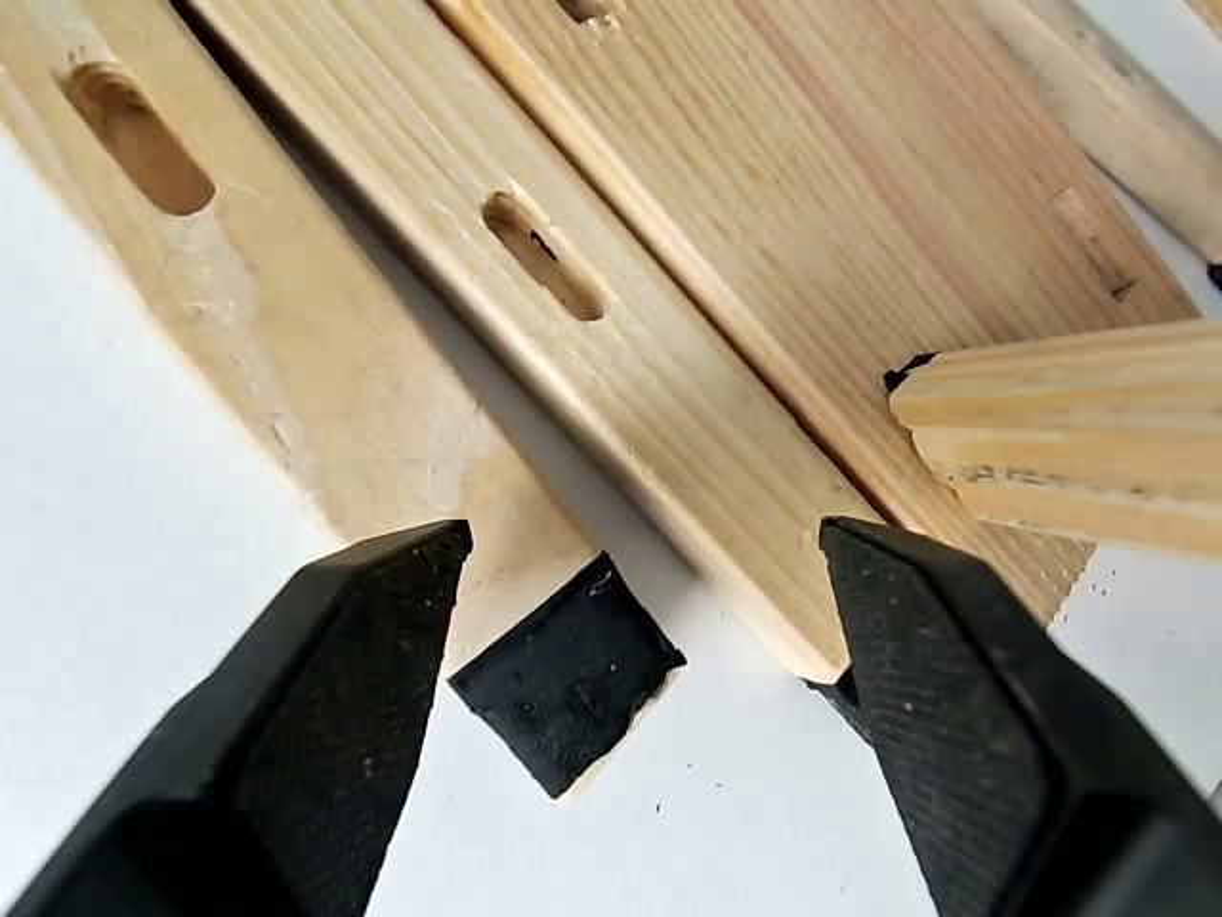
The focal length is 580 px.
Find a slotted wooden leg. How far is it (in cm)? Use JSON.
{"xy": [1089, 434], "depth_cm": 9.5}
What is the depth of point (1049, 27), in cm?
17.9
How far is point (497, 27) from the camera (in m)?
0.118
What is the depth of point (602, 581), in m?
0.110
